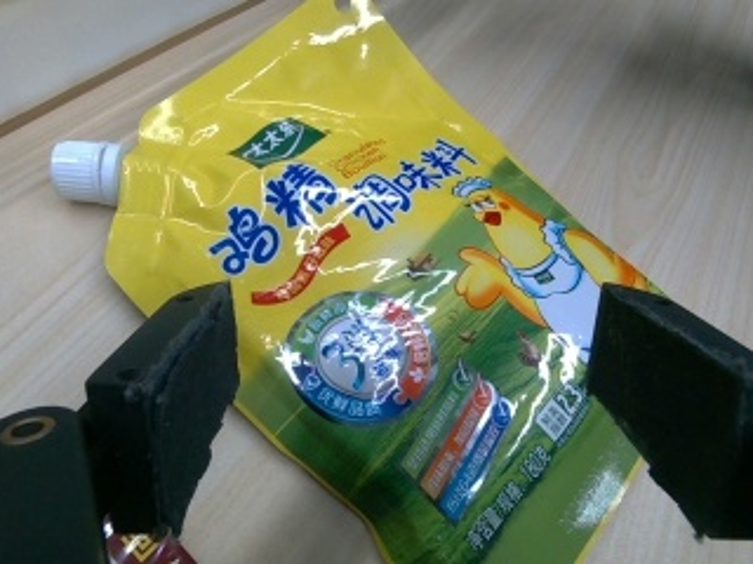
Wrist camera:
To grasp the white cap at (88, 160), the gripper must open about 2.0 cm.
